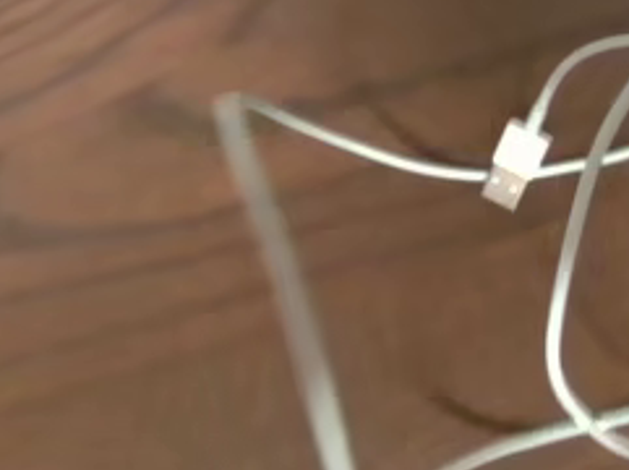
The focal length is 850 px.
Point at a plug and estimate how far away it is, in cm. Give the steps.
Position in the image: (518, 155)
Endpoints: (499, 202), (529, 130)
Span in the image = √((529 - 499)² + (202 - 130)²) = 78 px
Actual span ≈ 2.4 cm
Depth = focal length × actual span / span in the image = 850 × 2.4 / 78 = 26.2 cm
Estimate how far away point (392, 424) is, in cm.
26.4
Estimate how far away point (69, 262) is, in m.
0.291
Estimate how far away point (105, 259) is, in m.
0.288
